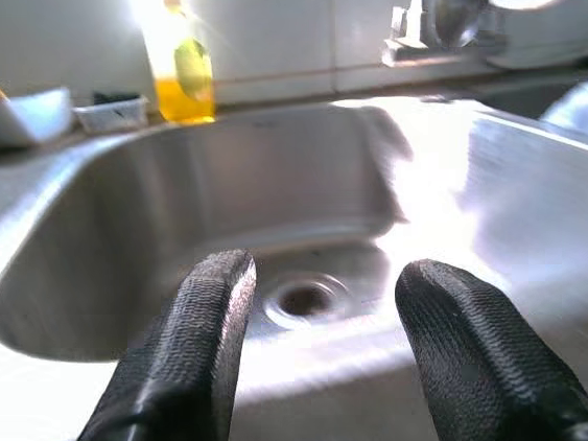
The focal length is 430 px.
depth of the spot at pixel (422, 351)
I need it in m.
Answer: 0.09 metres
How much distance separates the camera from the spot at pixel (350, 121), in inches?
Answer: 23 inches
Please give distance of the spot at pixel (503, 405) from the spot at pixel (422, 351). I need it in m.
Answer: 0.03 metres
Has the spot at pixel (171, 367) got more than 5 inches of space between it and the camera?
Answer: no
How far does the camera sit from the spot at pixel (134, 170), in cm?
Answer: 49 centimetres
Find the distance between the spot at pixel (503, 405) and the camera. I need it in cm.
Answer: 6 centimetres
